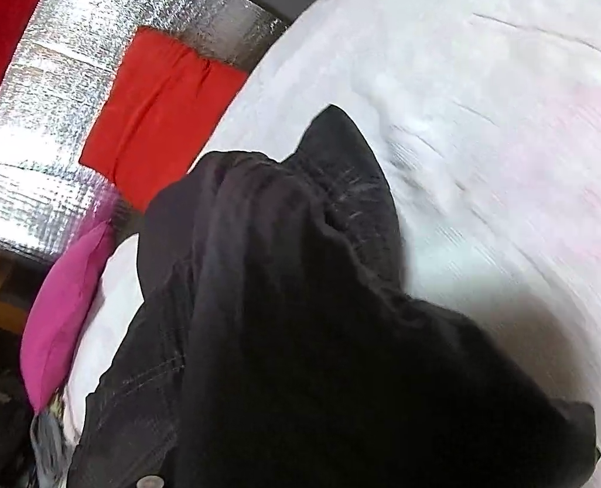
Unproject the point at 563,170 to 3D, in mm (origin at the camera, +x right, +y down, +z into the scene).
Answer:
(94, -32, 103)

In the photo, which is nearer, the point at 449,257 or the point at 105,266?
the point at 449,257

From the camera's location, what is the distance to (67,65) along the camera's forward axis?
68.5 cm

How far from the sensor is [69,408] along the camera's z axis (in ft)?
2.061

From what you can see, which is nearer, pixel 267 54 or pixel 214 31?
pixel 267 54

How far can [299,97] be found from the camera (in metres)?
0.329

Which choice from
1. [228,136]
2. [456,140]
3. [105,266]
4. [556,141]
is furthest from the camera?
[105,266]

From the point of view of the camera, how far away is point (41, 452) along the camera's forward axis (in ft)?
1.830

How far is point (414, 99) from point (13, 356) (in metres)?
1.191

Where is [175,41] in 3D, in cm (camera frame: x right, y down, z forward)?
(-26.3, -47.8, 69.1)

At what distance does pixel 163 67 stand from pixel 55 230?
0.581m

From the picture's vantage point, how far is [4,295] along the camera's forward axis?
80.0cm

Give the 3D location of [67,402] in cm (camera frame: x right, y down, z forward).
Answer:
(-53.1, 33.8, 63.3)

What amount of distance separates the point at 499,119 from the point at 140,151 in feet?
2.447

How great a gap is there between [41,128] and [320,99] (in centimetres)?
84.3

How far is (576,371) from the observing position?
3.56 inches

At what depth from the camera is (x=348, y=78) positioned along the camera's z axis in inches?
10.32

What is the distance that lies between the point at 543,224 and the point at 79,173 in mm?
1019

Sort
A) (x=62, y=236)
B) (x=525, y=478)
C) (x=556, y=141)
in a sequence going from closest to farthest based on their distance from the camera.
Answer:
(x=525, y=478)
(x=556, y=141)
(x=62, y=236)

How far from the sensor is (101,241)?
0.734 m

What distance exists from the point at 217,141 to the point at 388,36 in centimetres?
35.6

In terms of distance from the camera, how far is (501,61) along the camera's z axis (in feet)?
0.432

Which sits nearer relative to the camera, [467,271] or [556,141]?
[556,141]
